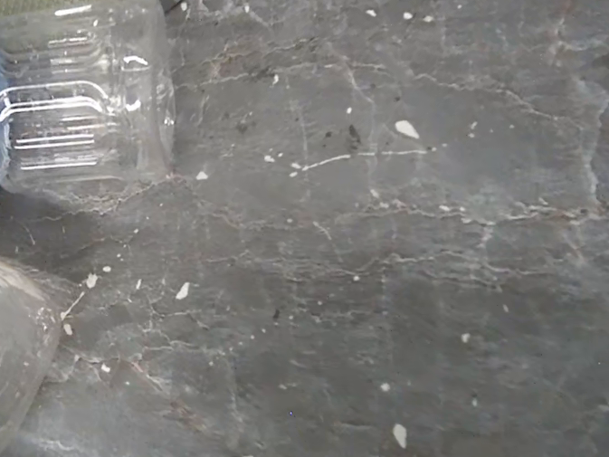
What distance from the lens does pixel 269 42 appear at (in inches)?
10.52

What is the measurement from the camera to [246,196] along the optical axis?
0.807 ft

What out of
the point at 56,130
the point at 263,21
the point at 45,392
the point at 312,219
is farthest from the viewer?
the point at 263,21

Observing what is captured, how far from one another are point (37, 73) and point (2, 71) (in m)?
0.01

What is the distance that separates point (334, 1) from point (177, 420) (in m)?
0.17

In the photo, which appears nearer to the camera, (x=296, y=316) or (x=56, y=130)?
(x=56, y=130)

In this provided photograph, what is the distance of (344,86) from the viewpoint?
263mm

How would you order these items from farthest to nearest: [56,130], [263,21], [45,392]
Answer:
[263,21]
[45,392]
[56,130]

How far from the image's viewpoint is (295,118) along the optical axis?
25.8 centimetres

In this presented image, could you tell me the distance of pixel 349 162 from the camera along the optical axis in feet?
0.83

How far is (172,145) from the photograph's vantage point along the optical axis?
246 millimetres

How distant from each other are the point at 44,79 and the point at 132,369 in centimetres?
10.5

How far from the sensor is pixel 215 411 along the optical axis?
22.0 cm

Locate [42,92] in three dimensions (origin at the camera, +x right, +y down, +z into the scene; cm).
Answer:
(-8.5, -4.3, 18.9)

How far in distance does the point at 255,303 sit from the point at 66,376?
0.08m

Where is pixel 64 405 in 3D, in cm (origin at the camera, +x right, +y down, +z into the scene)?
(-8.8, 6.3, 21.5)

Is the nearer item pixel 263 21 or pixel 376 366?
pixel 376 366

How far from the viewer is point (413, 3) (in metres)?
0.28

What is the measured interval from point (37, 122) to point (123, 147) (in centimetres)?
3.1

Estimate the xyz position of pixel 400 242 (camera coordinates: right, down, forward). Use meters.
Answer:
(0.031, 0.005, 0.245)

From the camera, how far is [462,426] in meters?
0.23

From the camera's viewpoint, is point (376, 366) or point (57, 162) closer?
point (57, 162)
